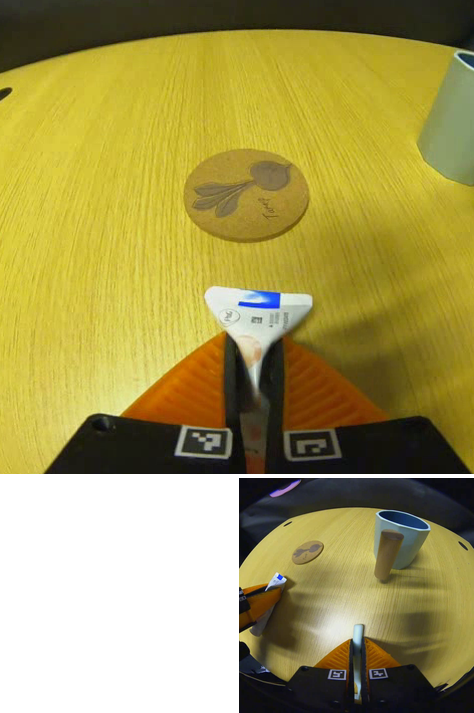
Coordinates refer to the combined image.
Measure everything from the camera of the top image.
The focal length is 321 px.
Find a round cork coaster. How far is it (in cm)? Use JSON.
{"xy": [246, 194], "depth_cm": 23.0}
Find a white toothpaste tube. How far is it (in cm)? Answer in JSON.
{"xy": [259, 312], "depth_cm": 14.7}
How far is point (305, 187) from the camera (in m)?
0.24
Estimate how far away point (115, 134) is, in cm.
28.4
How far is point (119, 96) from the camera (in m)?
0.33
